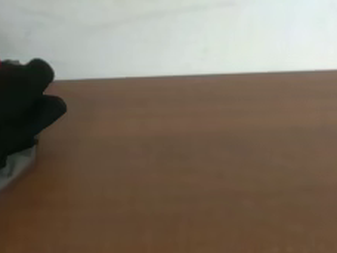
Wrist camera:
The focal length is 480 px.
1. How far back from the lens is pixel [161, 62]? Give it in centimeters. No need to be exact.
63 centimeters
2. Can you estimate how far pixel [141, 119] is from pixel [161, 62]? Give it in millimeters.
125 millimeters
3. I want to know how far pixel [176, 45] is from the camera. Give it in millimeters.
622 millimeters
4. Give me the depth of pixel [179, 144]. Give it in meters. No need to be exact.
0.49 meters
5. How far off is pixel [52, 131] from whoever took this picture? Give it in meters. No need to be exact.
0.50 meters
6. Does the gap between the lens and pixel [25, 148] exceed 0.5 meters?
no
